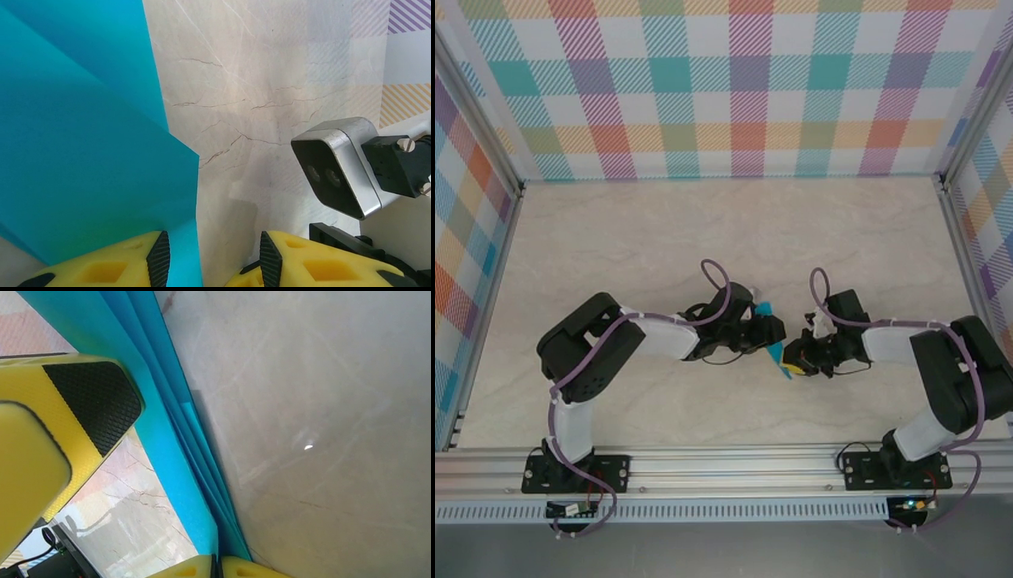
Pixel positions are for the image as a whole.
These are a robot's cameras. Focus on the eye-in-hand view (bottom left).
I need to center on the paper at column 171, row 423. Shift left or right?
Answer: Left.
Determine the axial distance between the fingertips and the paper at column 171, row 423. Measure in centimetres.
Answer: Approx. 0.7 cm.
